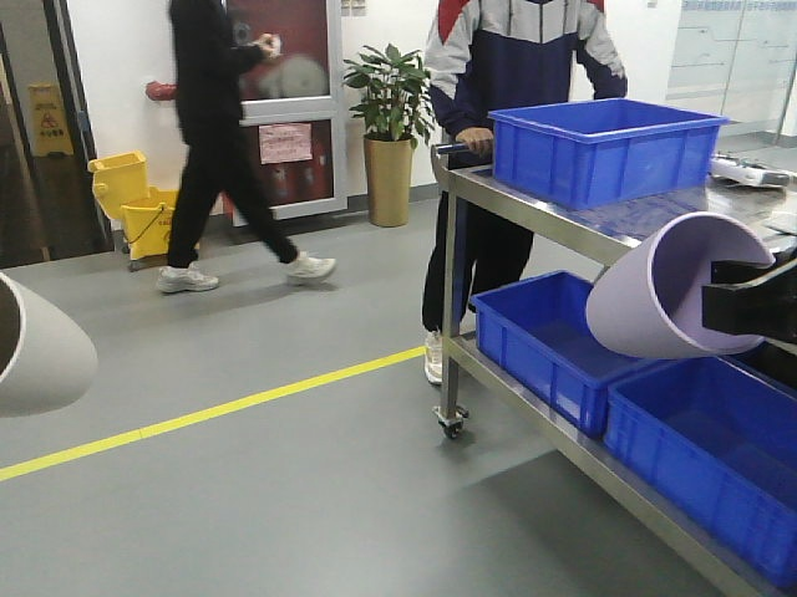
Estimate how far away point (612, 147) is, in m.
1.37
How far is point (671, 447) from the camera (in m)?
1.20
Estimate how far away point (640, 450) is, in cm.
129.3
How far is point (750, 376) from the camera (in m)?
1.36
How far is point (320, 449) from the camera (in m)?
1.96
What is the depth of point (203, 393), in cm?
221.5
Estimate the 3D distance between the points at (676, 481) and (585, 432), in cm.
24.9
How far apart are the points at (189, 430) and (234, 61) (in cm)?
151.6
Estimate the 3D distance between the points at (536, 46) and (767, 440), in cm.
125.2
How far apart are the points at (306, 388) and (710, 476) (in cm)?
140.1
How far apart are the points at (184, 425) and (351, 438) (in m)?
0.58
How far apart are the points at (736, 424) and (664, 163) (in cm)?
63.6
